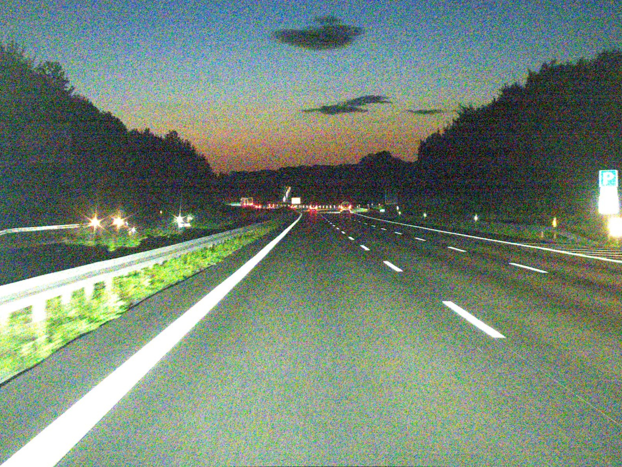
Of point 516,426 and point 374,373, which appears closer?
point 516,426

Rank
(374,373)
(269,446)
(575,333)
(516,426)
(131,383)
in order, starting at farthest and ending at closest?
(575,333), (374,373), (131,383), (516,426), (269,446)

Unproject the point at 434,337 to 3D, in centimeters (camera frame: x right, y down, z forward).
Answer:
(148, 124, 1591)

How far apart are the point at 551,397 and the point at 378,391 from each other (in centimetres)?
144

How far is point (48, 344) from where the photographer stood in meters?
15.8

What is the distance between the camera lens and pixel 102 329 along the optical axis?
55.4 feet

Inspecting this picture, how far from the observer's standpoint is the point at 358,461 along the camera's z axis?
26.7 feet

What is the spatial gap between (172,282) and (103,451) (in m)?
17.8

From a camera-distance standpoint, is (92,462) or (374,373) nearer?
(92,462)

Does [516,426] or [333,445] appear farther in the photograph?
[516,426]

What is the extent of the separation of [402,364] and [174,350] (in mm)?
2608

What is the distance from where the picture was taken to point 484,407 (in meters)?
10.5

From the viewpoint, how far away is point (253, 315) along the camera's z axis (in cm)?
1897

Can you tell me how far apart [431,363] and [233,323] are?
15.6 ft

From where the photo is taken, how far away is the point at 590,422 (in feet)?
32.0

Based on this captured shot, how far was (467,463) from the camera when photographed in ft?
26.6

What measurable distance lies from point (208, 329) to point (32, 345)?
8.81ft

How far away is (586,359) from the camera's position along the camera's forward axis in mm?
13907

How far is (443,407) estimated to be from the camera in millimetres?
10285

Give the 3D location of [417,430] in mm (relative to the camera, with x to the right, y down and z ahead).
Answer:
(742, 1359, 9273)

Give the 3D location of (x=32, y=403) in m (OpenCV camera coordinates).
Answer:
(-2.15, 1.31, 10.34)

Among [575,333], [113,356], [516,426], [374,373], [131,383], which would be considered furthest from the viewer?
[575,333]

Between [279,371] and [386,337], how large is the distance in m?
3.61
